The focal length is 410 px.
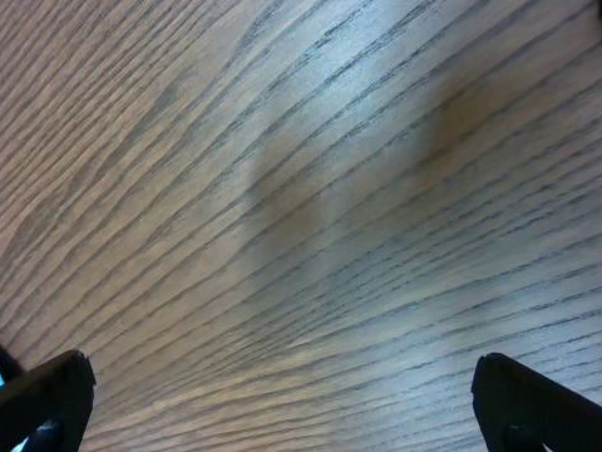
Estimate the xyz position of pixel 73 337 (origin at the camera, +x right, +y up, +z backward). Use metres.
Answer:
(-0.127, -0.062, -0.220)

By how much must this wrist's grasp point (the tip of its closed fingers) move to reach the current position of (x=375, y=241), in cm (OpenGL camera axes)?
(3.3, 2.8, -6.4)

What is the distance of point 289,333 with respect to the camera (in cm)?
18.4

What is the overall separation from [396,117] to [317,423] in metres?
0.147

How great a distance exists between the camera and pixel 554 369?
15.9cm

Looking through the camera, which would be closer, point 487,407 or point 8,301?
point 487,407

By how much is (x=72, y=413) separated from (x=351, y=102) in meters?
0.122

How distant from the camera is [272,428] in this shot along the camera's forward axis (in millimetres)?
206

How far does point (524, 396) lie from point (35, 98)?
0.675 feet

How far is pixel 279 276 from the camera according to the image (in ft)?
0.573

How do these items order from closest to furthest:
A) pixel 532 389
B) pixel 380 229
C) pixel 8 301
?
pixel 532 389, pixel 380 229, pixel 8 301

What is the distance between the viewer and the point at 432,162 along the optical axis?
0.471ft

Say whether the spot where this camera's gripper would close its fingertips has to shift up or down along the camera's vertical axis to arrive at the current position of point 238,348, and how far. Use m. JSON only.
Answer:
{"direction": "down", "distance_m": 0.024}

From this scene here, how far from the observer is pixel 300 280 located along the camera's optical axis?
6.80 inches

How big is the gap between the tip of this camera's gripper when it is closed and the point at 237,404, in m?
0.129

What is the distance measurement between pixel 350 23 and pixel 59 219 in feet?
0.526

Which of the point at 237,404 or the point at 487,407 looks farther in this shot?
the point at 237,404

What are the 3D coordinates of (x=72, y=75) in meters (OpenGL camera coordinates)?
(-0.096, 0.063, -0.165)

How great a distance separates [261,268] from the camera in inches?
6.90

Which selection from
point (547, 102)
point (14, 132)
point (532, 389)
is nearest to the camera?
point (532, 389)

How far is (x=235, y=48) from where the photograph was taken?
14.6 cm

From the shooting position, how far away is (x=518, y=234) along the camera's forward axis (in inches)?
5.72

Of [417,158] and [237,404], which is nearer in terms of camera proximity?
[417,158]

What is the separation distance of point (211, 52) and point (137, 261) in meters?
0.102

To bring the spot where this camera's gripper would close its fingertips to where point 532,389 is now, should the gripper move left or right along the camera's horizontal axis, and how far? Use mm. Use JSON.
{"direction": "right", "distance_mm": 47}

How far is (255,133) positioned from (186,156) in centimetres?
3.2

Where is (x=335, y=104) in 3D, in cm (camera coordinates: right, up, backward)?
(1.2, 4.3, -14.5)
